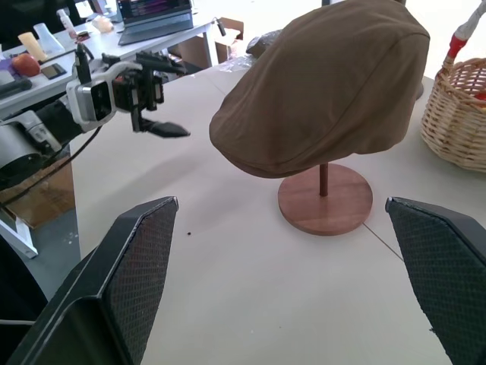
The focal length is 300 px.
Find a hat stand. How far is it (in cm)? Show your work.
Pixel: (324, 201)
Edge pixels: (283, 215), (369, 186)
Apparent span = √((369 − 283)² + (215 − 186)²) = 91 px
Real span ≈ 13.5 cm
Depth = focal length × real span ÷ apparent span = 300 × 13.5 ÷ 91 = 44.5 cm
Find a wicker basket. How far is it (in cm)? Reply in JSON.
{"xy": [454, 117], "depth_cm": 41.9}
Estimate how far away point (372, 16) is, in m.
0.24
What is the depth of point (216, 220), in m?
0.45
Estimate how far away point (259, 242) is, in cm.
40.8
